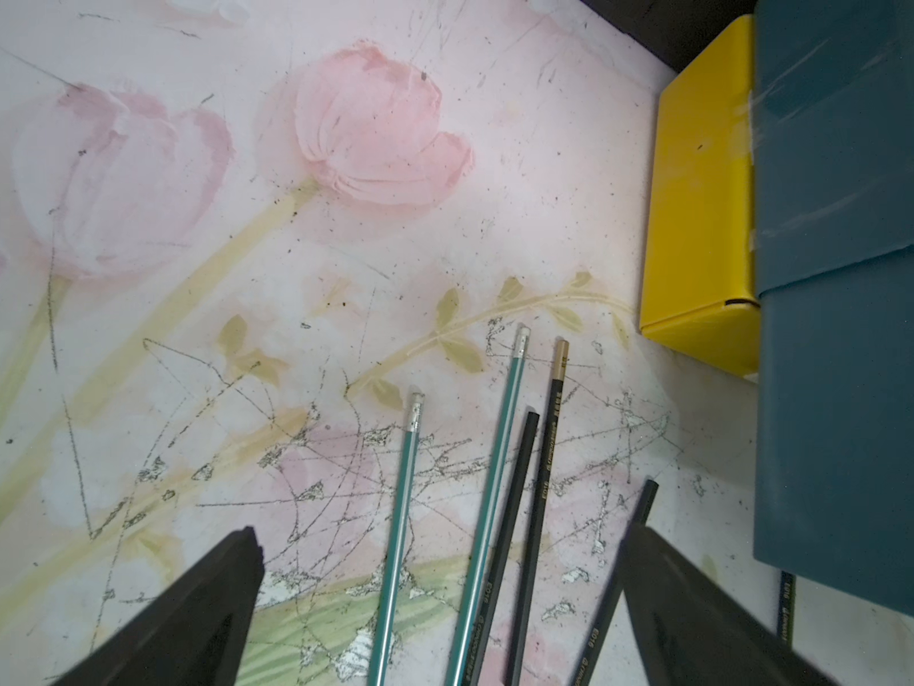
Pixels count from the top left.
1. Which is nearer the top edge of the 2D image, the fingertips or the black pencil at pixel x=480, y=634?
the fingertips
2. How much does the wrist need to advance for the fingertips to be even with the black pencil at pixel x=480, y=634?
about 47 mm
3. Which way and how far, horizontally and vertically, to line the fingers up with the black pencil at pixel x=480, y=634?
right 20 mm, then down 126 mm
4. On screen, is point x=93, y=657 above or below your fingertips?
below
